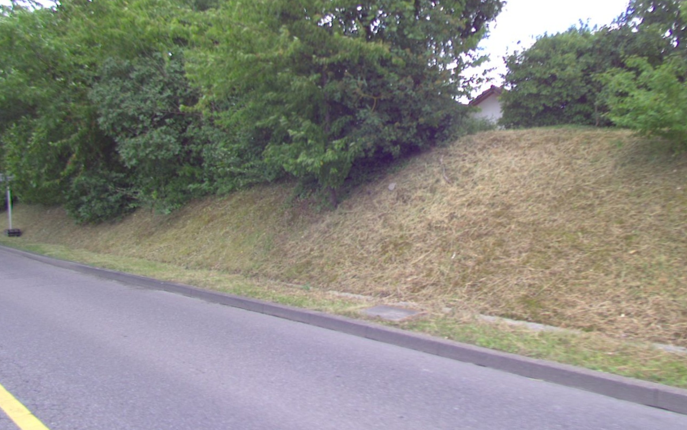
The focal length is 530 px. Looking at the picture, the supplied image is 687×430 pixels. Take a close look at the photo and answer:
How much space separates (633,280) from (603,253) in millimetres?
667

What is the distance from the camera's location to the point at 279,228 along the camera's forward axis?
37.2ft

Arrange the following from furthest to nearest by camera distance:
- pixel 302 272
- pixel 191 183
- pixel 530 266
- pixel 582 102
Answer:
pixel 191 183 > pixel 582 102 > pixel 302 272 > pixel 530 266

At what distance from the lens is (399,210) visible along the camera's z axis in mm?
9714

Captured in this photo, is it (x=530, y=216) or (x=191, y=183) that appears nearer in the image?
(x=530, y=216)

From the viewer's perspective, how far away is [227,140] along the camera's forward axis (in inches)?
575

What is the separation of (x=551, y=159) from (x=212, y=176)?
9.54 metres

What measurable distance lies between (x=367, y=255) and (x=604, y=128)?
16.8ft

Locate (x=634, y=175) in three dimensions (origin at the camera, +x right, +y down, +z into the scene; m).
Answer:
(4.37, -0.58, 7.61)

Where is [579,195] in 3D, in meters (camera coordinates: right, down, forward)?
(3.59, -0.28, 7.81)

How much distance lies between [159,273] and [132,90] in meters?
6.75

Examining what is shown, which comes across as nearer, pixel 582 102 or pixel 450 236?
pixel 450 236

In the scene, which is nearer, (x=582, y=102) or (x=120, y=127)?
(x=582, y=102)

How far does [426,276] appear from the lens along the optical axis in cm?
773

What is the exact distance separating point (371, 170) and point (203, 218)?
5.18 metres

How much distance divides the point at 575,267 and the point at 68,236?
17.4m

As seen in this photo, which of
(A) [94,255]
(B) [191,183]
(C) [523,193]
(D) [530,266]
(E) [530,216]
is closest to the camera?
(D) [530,266]

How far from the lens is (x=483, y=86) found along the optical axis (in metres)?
10.5

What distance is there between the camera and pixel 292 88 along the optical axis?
9.88 metres

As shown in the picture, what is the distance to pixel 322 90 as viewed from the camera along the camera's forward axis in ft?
31.9

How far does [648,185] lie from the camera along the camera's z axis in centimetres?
730

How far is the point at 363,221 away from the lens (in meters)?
9.93

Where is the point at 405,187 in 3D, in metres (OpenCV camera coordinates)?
(1.18, -0.50, 10.07)
